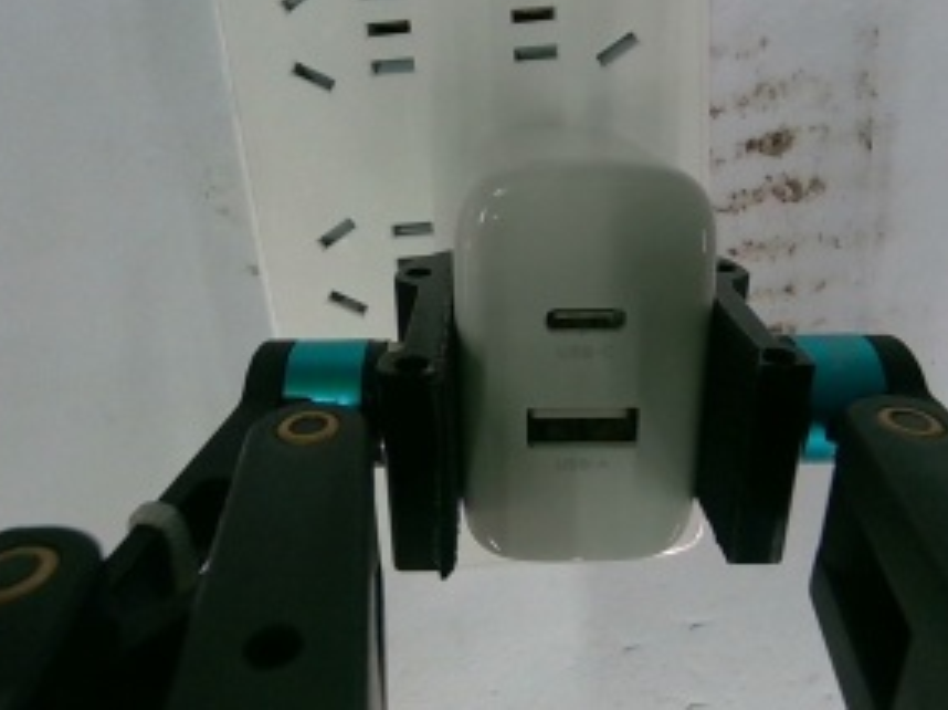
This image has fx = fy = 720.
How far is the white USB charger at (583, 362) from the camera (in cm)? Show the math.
Actual size ≈ 5.5 cm
Edge pixels: (583, 164), (583, 559)
Size in pixels = 559 − 164 = 395 px
Depth = focal length × actual size ÷ size in pixels = 720 × 5.5 ÷ 395 = 10.0 cm
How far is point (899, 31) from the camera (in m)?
0.150
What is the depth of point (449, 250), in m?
0.134
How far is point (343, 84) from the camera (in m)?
0.126
